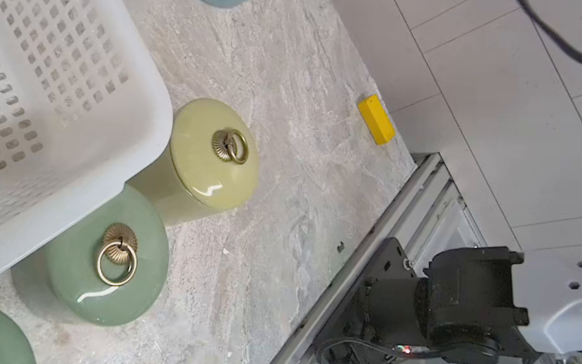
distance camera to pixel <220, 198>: 0.301 metres
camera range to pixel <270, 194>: 0.468 metres
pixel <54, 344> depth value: 0.272 metres
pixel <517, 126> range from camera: 0.684 metres
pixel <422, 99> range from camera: 0.714 metres
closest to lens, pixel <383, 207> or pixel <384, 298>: pixel <384, 298>
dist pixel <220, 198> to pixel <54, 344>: 0.148 metres
